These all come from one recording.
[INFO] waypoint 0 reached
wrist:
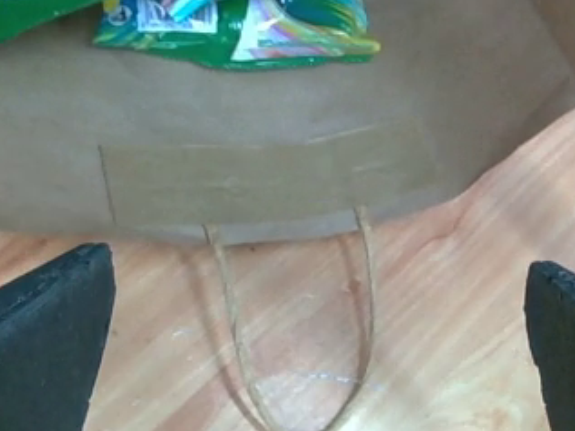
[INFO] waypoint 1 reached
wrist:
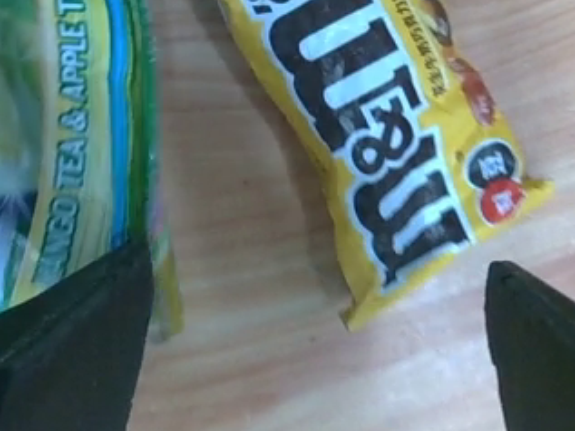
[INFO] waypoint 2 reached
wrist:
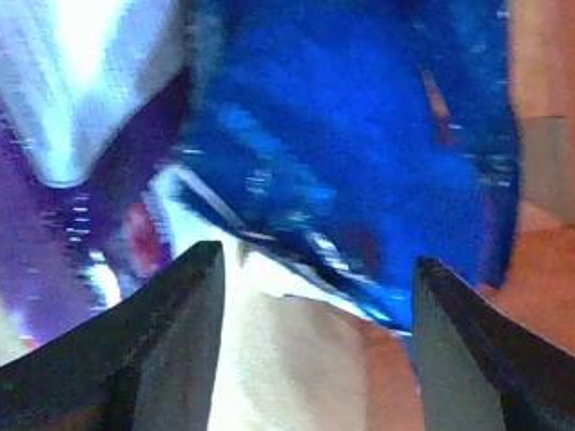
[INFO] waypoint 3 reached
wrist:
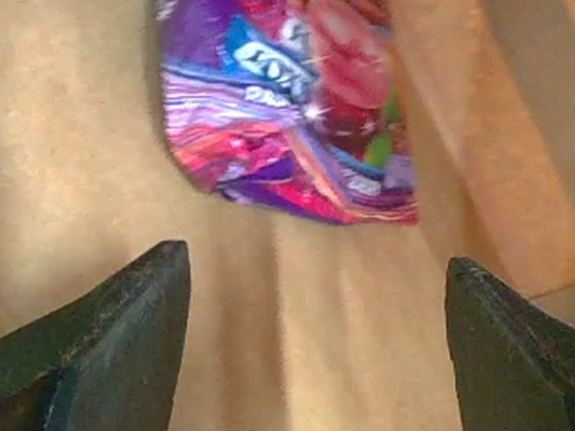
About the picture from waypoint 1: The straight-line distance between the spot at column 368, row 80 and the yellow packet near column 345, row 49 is 0.8 centimeters.
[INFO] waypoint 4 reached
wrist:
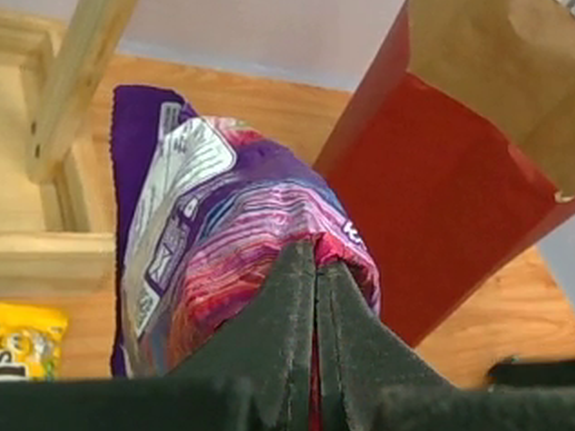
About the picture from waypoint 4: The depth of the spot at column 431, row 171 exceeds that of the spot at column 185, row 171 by 21.8 centimeters.
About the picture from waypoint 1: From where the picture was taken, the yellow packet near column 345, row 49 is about 14.8 centimeters away.
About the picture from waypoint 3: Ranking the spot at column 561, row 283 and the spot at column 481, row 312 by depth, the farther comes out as the spot at column 561, row 283.
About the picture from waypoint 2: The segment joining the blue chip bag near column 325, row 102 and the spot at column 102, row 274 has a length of 7.0 centimeters.
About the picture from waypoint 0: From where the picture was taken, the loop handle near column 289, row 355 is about 31.6 centimeters away.
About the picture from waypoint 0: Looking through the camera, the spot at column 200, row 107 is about 33.4 centimeters away.
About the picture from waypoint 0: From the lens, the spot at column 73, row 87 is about 31.3 centimeters away.
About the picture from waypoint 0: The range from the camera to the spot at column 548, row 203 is 37.1 centimeters.
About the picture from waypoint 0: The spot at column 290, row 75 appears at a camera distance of 35.6 centimeters.
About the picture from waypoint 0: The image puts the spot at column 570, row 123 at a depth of 39.2 centimeters.
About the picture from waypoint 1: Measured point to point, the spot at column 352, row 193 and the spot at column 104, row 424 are 6.9 centimeters apart.
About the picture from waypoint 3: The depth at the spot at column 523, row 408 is 9.2 centimeters.
